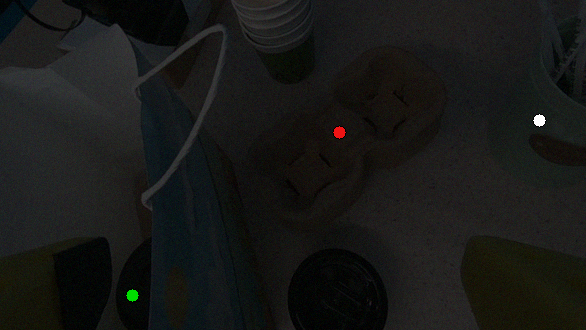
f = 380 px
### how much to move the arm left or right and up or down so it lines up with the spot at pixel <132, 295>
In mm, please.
Left 120 millimeters; down 199 millimeters

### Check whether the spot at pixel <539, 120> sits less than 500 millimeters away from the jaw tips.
Yes

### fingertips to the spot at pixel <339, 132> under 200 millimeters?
No

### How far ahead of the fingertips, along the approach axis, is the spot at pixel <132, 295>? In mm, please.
Approx. 144 millimeters

